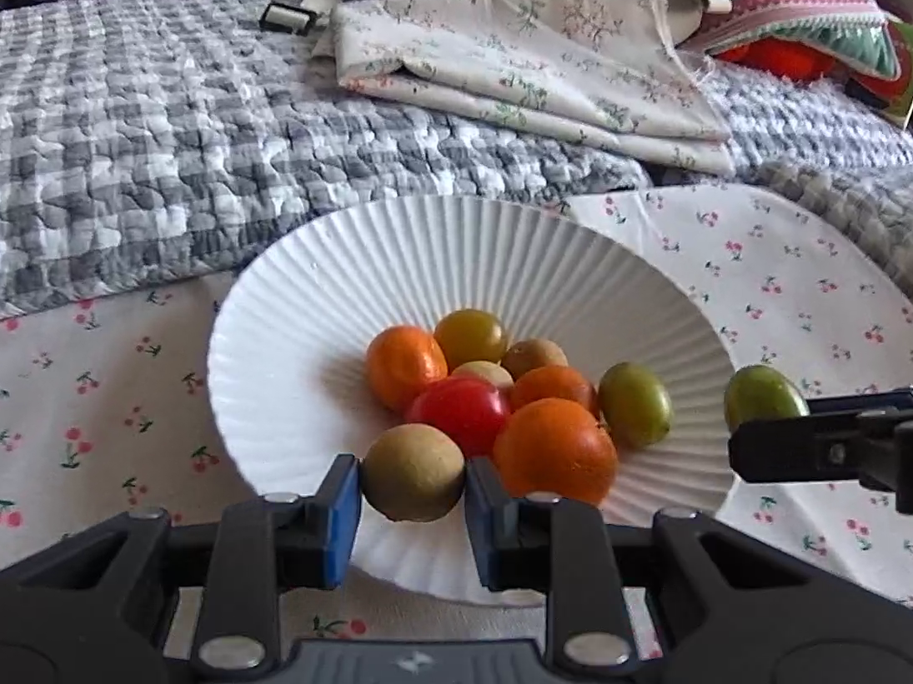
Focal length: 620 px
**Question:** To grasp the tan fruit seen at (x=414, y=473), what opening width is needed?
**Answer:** Approximately 2.3 centimetres

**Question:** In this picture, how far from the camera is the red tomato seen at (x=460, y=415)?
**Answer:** Approximately 21.3 centimetres

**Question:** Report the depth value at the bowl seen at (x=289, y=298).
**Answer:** Approximately 26.2 centimetres

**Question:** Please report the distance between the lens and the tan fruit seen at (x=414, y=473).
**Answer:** Approximately 13.5 centimetres

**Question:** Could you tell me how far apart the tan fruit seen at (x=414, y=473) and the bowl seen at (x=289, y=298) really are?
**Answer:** Approximately 14.4 centimetres

